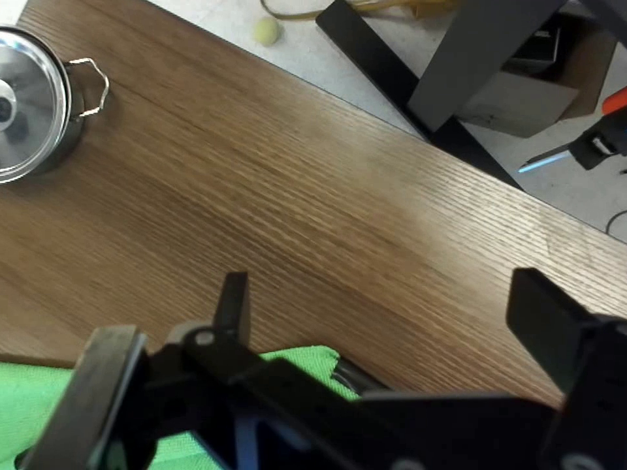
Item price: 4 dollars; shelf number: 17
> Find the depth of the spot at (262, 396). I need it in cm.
8.8 centimetres
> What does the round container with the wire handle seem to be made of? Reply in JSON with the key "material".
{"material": "metal"}
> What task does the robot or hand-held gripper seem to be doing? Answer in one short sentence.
It seems to be handling or reaching for things on a table, near a green cloth.
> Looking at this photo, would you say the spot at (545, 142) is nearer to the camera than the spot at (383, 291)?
No
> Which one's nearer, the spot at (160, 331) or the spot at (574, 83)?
The spot at (160, 331)
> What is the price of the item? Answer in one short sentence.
The item's price is 4 dollars.
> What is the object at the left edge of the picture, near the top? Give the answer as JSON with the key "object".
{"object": "pot with a lid"}
